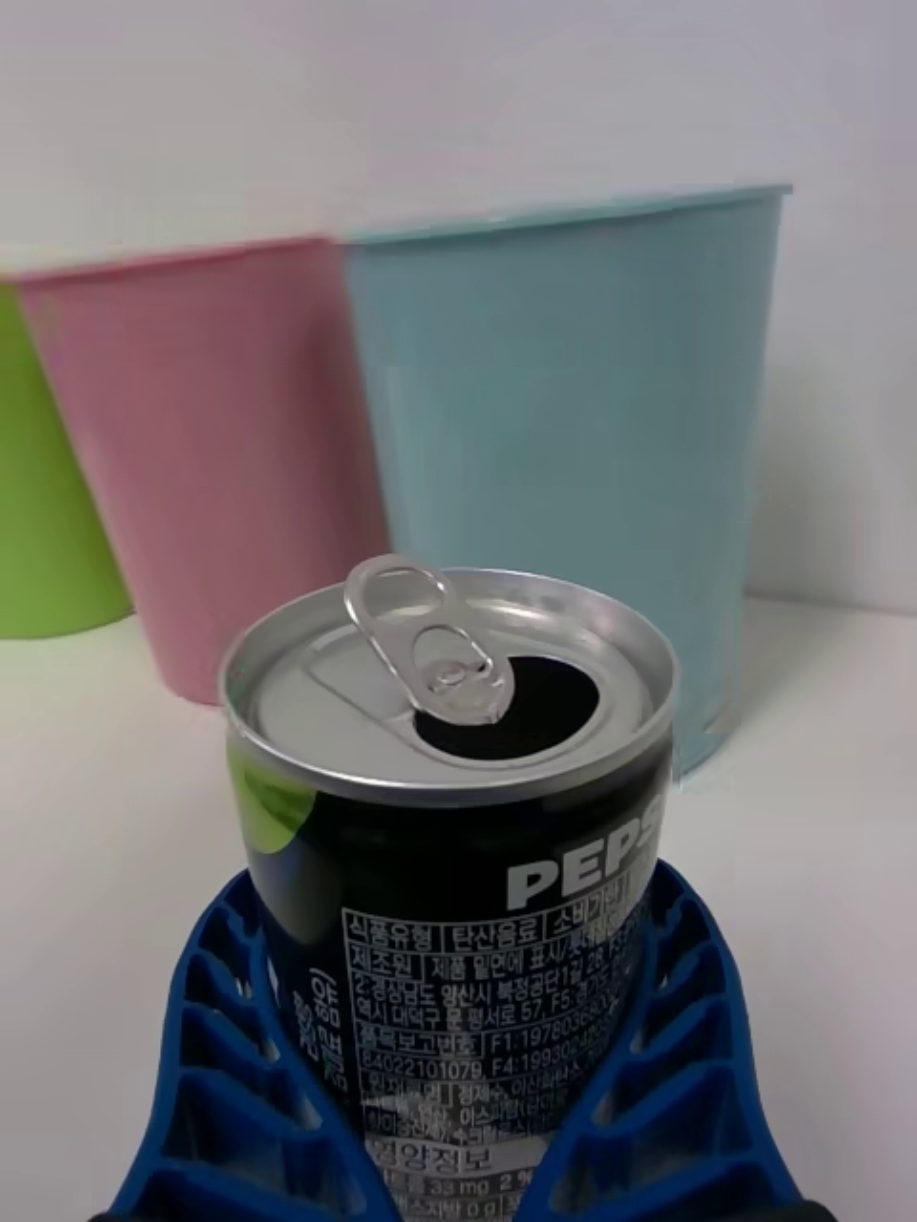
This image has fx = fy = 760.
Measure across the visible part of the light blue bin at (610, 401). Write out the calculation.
Physical size ≈ 13.8 cm
Opposite edges: (377, 443), (750, 480)
Size in pixels = √((750 - 377)² + (480 - 443)²) = 375 px
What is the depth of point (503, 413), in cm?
23.8
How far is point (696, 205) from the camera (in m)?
0.21
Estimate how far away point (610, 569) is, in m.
0.26
